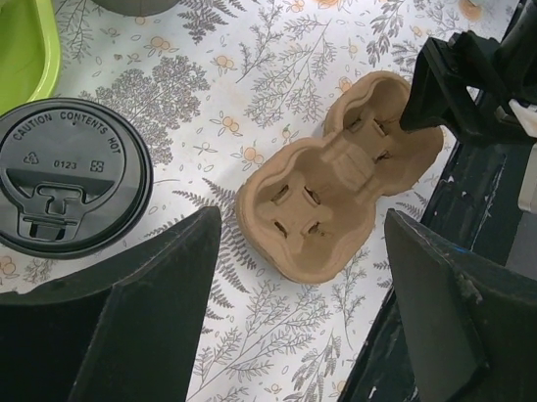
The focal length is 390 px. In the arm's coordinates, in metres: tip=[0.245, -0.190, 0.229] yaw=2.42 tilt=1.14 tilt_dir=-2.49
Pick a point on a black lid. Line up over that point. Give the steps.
Black lid: at (76, 167)
Going straight down, the gripper lands at: (213, 238)
Error right in the image ~ -0.094 m
Error up in the image ~ 0.031 m
Image right, in the arm's axes = (cos(yaw), sin(yaw)) = (cos(2.42), sin(2.42)) = (-0.751, 0.661)
Image up, in the arm's axes = (-sin(yaw), cos(yaw)) = (-0.661, -0.751)
Move = error right * image right + error up * image up = -0.094 * (-0.751, 0.661) + 0.031 * (-0.661, -0.751) = (0.050, -0.085) m
Goal = tip + move = (0.245, -0.190) + (0.050, -0.085) = (0.295, -0.275) m
Distance to move = sqrt(0.050**2 + (-0.085)**2) = 0.099 m
Lined up to begin with (within 0.02 m)? 0.099 >= 0.02, so no
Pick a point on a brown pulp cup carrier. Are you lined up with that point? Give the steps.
Brown pulp cup carrier: at (306, 206)
Going straight down, the gripper lands at: (213, 238)
Error right in the image ~ 0.078 m
Error up in the image ~ 0.030 m
Image right, in the arm's axes = (cos(yaw), sin(yaw)) = (cos(2.42), sin(2.42)) = (-0.751, 0.661)
Image up, in the arm's axes = (-sin(yaw), cos(yaw)) = (-0.661, -0.751)
Move = error right * image right + error up * image up = 0.078 * (-0.751, 0.661) + 0.030 * (-0.661, -0.751) = (-0.078, 0.029) m
Goal = tip + move = (0.245, -0.190) + (-0.078, 0.029) = (0.167, -0.161) m
Distance to move = sqrt((-0.078)**2 + 0.029**2) = 0.083 m
Lined up (within 0.02 m)? 0.083 >= 0.02, so no
